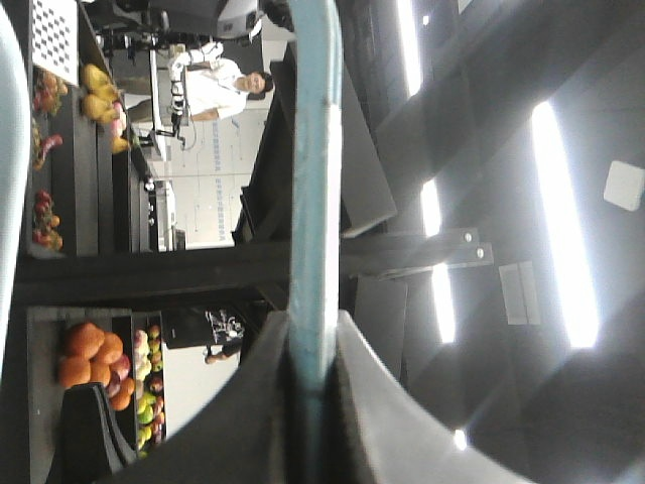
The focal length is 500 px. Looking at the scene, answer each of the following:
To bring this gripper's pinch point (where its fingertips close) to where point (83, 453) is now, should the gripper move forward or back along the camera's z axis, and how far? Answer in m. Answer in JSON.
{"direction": "forward", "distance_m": 0.234}

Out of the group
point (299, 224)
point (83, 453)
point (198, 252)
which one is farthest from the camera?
point (198, 252)

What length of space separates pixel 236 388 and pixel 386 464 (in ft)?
0.093

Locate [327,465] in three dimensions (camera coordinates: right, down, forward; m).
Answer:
(0.003, 0.045, 0.089)

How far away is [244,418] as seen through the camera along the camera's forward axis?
2.77 inches

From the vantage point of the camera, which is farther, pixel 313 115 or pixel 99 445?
pixel 99 445

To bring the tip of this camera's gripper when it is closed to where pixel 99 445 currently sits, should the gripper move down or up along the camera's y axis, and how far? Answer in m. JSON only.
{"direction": "down", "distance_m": 0.134}

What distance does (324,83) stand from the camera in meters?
0.089

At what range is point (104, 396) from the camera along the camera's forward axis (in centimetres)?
38.0

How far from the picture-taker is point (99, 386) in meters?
0.380

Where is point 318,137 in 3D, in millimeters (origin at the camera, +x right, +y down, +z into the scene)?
(1, -14, 88)

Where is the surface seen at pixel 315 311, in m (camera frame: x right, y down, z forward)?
(0.001, 0.018, 0.094)

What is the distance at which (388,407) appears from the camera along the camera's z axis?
0.251 ft

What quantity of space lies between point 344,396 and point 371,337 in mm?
964

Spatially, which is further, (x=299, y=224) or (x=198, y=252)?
(x=198, y=252)

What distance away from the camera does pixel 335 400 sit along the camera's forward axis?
0.086m

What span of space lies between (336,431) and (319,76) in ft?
0.199

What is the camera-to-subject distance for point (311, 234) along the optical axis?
0.088 meters

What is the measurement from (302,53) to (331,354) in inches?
2.16

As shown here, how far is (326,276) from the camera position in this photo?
0.090m

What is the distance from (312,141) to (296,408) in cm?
4.9

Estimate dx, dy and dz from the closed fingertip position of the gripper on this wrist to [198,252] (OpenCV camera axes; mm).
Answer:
(-202, 35, 760)

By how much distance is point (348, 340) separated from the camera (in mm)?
98

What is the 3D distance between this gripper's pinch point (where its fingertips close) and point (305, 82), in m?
0.062

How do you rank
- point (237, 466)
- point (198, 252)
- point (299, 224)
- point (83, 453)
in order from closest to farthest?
point (237, 466), point (299, 224), point (83, 453), point (198, 252)

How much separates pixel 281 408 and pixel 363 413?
1.2 cm
